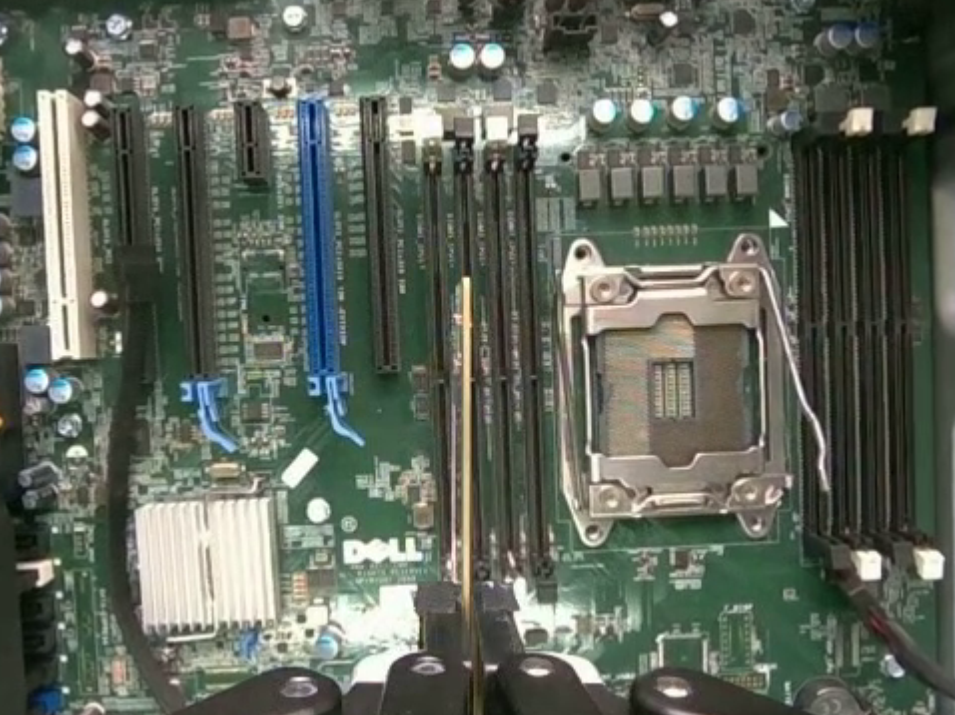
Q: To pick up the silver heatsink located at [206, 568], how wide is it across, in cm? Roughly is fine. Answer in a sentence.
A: The span of the silver heatsink located at [206, 568] from edge to edge is 5 centimeters.
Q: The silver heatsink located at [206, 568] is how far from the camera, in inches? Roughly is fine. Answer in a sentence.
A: From the lens, the silver heatsink located at [206, 568] is about 10 inches away.
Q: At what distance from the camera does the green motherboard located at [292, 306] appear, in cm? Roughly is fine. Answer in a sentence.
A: Relative to the camera, the green motherboard located at [292, 306] sits at a depth of 27 centimeters.
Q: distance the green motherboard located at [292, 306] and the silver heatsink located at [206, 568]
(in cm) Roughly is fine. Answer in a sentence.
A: The vector from the green motherboard located at [292, 306] to the silver heatsink located at [206, 568] has a length of 9 centimeters.
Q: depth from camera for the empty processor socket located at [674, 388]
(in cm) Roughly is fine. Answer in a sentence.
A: From the lens, the empty processor socket located at [674, 388] is about 26 centimeters away.
